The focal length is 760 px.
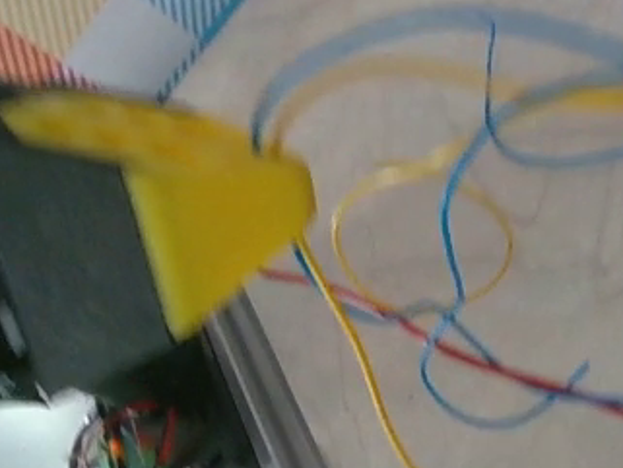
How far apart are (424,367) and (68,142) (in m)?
0.236

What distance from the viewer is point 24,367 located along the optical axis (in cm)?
16.5

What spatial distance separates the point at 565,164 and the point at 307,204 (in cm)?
21.4

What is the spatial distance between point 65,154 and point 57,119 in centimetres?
2.0

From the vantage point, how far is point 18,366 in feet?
0.542

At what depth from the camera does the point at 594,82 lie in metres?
0.351

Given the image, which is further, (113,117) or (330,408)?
(330,408)

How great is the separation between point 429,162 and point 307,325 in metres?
0.107

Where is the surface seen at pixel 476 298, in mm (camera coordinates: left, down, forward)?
(-73, 29, 342)

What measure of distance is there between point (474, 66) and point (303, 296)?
0.151 meters

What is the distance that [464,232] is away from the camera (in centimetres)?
36.4

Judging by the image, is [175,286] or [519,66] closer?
[175,286]

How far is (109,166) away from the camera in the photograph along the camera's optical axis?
13.6 centimetres

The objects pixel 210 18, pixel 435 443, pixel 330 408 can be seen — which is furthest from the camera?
pixel 210 18

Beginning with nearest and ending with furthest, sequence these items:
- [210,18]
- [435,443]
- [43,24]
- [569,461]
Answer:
[569,461] → [435,443] → [43,24] → [210,18]

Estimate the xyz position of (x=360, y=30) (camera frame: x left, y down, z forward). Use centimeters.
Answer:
(-3.1, -13.0, 50.0)

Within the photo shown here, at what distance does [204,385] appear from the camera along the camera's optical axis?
0.434 meters

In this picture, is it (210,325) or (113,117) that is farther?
(210,325)

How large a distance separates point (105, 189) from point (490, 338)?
0.744 feet

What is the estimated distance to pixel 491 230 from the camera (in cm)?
35.3

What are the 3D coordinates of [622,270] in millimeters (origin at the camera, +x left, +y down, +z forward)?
(-120, 15, 300)

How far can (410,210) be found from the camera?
0.395m

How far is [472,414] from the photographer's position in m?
0.315
